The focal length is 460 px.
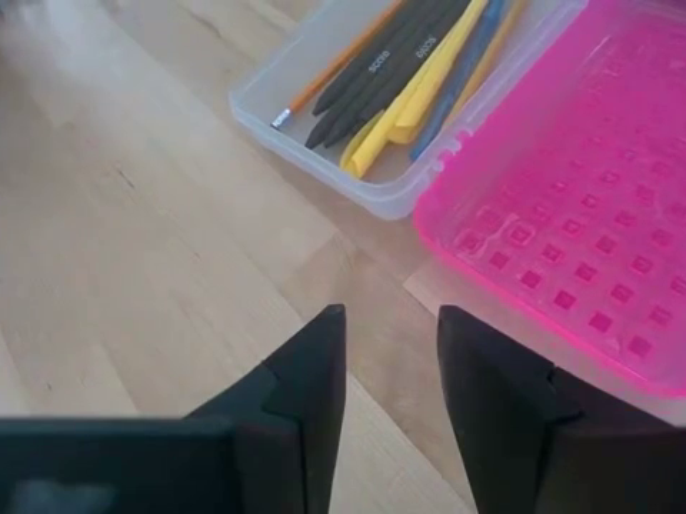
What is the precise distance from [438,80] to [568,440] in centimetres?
25.5

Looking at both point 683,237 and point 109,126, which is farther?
point 109,126

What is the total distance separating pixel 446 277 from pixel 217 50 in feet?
0.836

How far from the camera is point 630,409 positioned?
0.061 m

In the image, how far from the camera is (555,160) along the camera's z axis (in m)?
0.238

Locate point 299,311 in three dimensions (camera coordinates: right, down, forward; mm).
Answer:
(-22, 28, 237)

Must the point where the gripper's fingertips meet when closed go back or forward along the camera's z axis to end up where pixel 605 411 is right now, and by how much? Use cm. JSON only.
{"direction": "back", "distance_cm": 4.9}

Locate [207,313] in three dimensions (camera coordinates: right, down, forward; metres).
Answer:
(-0.073, 0.030, 0.250)

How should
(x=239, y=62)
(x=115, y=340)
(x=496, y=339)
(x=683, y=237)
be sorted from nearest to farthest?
(x=496, y=339)
(x=683, y=237)
(x=115, y=340)
(x=239, y=62)

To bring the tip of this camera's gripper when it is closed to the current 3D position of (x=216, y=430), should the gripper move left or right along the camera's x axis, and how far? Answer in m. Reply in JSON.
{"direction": "left", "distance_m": 0.022}

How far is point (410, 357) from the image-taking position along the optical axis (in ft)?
0.697

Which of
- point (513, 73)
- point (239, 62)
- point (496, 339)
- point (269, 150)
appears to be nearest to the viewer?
point (496, 339)

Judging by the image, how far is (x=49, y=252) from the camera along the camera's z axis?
29.7cm

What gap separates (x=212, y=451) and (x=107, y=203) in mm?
310

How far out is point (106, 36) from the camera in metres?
0.394

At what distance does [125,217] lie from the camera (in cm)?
29.6

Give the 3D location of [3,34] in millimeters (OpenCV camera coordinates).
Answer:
(-320, -210, 436)

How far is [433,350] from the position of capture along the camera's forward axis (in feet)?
0.695

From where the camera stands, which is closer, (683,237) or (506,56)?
(683,237)

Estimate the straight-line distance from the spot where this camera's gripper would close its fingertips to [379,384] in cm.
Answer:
10.9

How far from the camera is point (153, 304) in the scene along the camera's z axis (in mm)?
260

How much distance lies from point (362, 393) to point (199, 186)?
169 millimetres

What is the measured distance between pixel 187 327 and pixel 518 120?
0.676 ft

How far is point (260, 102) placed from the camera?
300mm

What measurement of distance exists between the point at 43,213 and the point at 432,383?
11.00 inches

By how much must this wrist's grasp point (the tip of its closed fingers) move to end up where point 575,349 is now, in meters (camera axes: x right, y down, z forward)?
(0.088, 0.021, 0.088)

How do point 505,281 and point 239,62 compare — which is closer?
point 505,281
